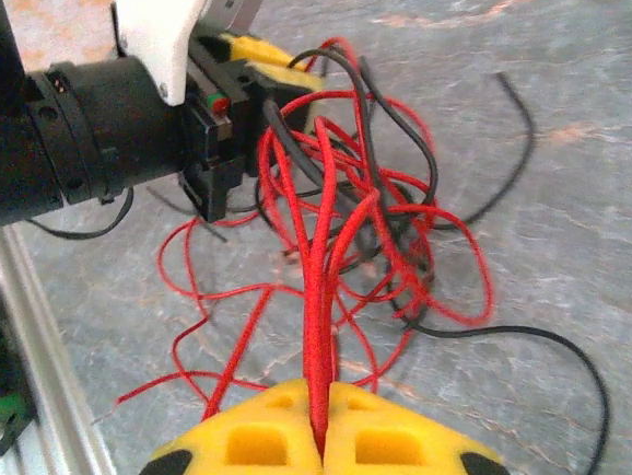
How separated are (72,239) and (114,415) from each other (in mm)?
201

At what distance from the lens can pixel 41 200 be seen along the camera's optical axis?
0.17 meters

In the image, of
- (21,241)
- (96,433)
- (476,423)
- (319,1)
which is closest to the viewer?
(476,423)

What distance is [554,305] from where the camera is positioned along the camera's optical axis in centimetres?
20.8

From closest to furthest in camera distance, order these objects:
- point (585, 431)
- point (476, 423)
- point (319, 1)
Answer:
point (585, 431) → point (476, 423) → point (319, 1)

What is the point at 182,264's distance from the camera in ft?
1.14

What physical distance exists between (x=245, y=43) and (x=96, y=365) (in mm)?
283

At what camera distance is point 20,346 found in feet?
1.37

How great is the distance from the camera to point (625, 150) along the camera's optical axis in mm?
217

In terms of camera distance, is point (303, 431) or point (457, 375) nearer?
point (303, 431)

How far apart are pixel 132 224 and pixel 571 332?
14.12 inches

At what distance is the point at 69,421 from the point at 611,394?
14.84 inches

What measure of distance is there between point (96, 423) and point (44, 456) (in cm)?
5.9

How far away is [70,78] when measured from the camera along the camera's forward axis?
0.574 ft

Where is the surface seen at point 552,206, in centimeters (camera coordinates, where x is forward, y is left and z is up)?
(22.5, -12.7, 1.7)

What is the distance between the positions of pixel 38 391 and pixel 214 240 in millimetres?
217

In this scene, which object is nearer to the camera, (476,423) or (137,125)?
(137,125)

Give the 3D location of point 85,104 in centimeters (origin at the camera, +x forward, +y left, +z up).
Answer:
(17.4, 9.3, 5.4)

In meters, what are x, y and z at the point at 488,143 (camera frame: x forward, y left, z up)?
(0.257, -0.104, 0.057)

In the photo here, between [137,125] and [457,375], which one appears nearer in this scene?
[137,125]

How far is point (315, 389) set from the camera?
0.07 meters

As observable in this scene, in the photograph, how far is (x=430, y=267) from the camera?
245 millimetres

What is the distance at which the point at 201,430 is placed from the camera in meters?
0.07
